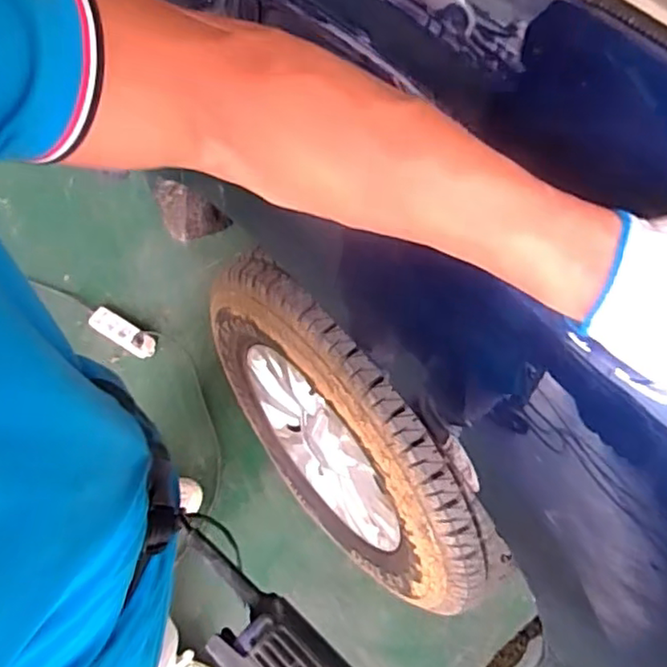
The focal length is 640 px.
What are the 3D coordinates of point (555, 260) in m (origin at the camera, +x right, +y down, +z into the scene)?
(0.117, -0.038, 0.337)

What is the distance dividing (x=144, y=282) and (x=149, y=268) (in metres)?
0.05

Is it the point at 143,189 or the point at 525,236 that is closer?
the point at 525,236

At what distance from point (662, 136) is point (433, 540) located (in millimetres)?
662

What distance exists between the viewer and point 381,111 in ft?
1.02

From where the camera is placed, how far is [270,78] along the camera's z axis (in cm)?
30.2

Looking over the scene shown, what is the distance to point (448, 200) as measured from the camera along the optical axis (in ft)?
1.08

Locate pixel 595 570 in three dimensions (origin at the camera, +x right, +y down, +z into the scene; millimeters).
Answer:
(338, 306, 826)

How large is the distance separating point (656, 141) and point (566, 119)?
0.06 metres

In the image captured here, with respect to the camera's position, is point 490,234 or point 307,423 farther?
point 307,423

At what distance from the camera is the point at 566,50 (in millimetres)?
397

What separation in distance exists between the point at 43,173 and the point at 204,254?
50.1 centimetres

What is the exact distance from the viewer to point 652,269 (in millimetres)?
335

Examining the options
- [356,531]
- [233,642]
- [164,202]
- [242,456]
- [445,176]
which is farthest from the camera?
[242,456]

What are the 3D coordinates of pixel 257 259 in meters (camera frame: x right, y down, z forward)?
(-0.120, -0.117, 1.009)

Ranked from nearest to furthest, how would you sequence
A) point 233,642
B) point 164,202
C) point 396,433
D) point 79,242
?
point 233,642, point 396,433, point 164,202, point 79,242

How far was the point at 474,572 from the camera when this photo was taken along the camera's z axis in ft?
3.00

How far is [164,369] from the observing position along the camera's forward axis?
5.152 feet

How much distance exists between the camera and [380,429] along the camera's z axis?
0.84 meters

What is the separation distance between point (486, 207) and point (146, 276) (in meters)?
1.53

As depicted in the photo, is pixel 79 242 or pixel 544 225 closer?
pixel 544 225

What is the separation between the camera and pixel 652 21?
1.163ft

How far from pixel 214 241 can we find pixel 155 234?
17.7 cm
